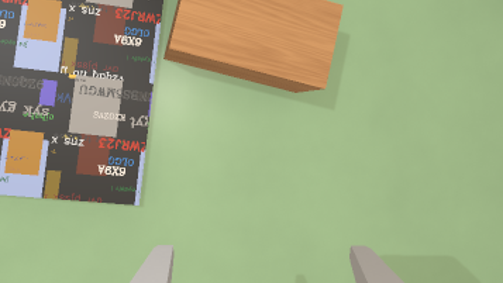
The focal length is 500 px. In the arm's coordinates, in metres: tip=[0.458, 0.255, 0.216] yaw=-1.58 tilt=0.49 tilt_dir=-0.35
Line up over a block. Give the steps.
Block: at (252, 30)
Spot straight below the gripper: (177, 160)
Gap right in the image ≈ 0.040 m
Gap up in the image ≈ 0.082 m
Image right, in the arm's axes = (cos(yaw), sin(yaw)) = (cos(-1.58), sin(-1.58)) = (-0.009, -1.000)
Image up, in the arm's axes = (-sin(yaw), cos(yaw)) = (1.000, -0.009)
Move = gap right · image right + gap up · image up = 0.040 · (-0.009, -1.000) + 0.082 · (1.000, -0.009) = (0.082, -0.041) m
New position = tip + move = (0.458, 0.255) + (0.082, -0.041) = (0.540, 0.214) m
Distance to move = √(0.082² + (-0.041)²) = 0.092 m
Lined up already (within 0.02 m)? 0.092 ≥ 0.02, so no
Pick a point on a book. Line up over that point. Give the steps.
Book: at (51, 55)
Spot straight below the gripper: (177, 160)
Gap right in the image ≈ -0.084 m
Gap up in the image ≈ 0.069 m
Image right, in the arm's axes = (cos(yaw), sin(yaw)) = (cos(-1.58), sin(-1.58)) = (-0.009, -1.000)
Image up, in the arm's axes = (-sin(yaw), cos(yaw)) = (1.000, -0.009)
Move = gap right · image right + gap up · image up = -0.084 · (-0.009, -1.000) + 0.069 · (1.000, -0.009) = (0.070, 0.083) m
New position = tip + move = (0.458, 0.255) + (0.070, 0.083) = (0.528, 0.338) m
Distance to move = √(0.070² + 0.083²) = 0.109 m
Lined up already (within 0.02 m)? 0.109 ≥ 0.02, so no
